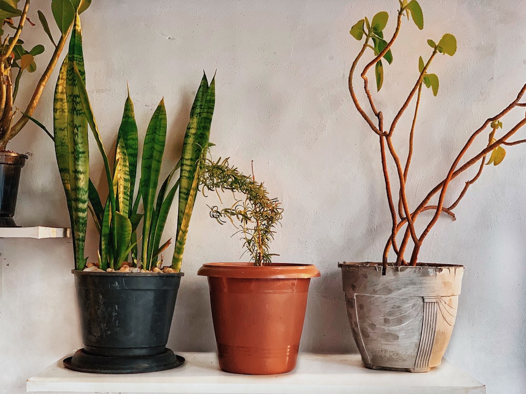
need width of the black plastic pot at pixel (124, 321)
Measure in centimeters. 19.4 cm
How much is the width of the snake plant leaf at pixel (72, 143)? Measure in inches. 2.3 in
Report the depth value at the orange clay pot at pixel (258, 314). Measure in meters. 1.357 m
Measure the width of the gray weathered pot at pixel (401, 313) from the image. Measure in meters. 0.196 m
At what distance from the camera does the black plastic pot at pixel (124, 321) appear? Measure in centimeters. 136.7 cm
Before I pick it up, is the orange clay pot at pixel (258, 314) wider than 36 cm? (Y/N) N
